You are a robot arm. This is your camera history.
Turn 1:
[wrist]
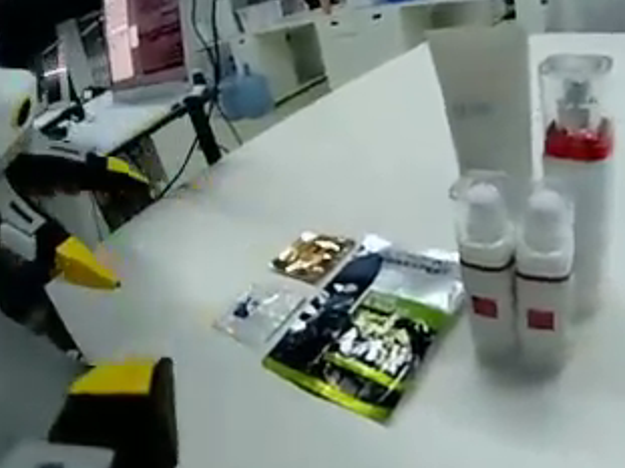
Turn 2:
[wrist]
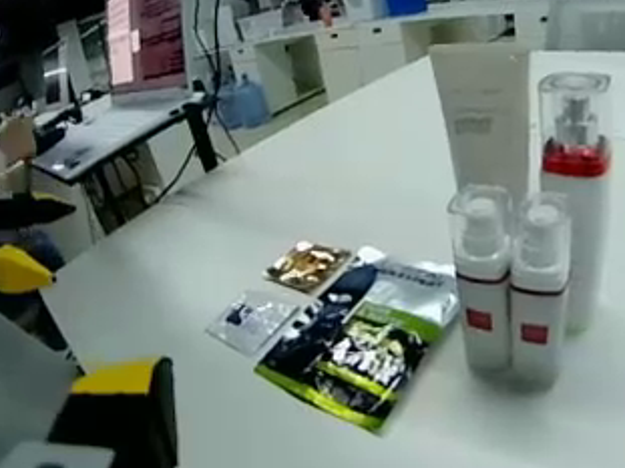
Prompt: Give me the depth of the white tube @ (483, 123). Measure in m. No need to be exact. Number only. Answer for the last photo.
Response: 0.21

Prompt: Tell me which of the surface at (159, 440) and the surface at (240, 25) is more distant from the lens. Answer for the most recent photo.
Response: surface at (240, 25)

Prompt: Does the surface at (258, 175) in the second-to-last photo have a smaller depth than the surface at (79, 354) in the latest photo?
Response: no

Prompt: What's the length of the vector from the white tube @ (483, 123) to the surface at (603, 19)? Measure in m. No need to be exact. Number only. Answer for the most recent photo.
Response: 1.10

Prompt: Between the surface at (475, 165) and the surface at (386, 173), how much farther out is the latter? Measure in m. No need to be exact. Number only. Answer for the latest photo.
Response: 0.30

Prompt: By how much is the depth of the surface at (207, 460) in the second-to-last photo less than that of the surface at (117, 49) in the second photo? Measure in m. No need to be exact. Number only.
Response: 0.51

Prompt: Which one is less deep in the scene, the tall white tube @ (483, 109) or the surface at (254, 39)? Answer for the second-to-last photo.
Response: tall white tube @ (483, 109)

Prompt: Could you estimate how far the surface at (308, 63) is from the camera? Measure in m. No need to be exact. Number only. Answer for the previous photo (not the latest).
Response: 3.95

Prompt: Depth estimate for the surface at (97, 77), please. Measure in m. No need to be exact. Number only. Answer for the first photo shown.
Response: 4.41

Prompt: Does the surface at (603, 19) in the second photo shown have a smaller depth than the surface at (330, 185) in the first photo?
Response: no

